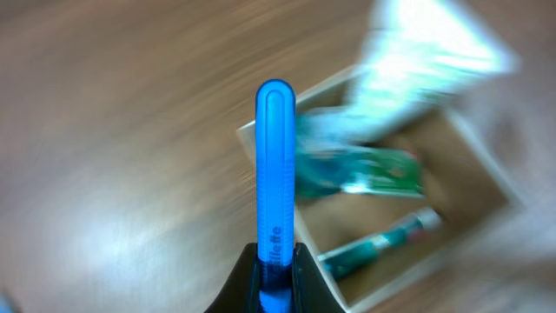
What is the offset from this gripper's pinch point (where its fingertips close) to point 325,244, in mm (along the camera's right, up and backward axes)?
(56, -69, -237)

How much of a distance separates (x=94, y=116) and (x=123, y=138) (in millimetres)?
54

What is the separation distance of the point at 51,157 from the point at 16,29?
205 millimetres

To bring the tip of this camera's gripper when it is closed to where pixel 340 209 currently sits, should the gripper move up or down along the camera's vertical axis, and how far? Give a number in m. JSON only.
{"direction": "down", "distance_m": 0.029}

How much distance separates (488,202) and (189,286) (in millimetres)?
373

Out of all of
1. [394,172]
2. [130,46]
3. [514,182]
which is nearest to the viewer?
[394,172]

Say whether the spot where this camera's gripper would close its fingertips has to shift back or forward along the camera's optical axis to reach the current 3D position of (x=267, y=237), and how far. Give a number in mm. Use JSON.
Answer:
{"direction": "back", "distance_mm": 20}

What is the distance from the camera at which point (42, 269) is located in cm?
33.0

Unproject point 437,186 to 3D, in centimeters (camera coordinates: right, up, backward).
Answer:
(19.6, -3.6, -34.6)

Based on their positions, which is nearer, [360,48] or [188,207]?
[188,207]

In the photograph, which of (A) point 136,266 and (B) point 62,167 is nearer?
(A) point 136,266

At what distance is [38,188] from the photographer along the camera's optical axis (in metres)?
0.352

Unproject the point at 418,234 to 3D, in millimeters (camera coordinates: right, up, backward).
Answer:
(166, -91, -332)

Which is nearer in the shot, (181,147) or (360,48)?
(181,147)

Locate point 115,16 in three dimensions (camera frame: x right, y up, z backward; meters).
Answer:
(-0.235, 0.203, -0.404)

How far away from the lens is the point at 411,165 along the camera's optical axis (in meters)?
0.328

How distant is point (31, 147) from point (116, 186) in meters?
0.130

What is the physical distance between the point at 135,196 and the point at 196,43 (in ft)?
0.725

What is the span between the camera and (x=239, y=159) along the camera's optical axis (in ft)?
1.169

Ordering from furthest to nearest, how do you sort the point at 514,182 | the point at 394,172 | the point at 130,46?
the point at 130,46, the point at 514,182, the point at 394,172

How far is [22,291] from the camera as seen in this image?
1.067ft

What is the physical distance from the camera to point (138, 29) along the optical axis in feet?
1.312

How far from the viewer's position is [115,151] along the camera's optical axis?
361 mm

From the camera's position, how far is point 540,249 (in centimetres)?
33.0

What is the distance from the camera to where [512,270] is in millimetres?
325

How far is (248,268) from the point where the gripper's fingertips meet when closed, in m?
0.023

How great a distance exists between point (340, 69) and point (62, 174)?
388 millimetres
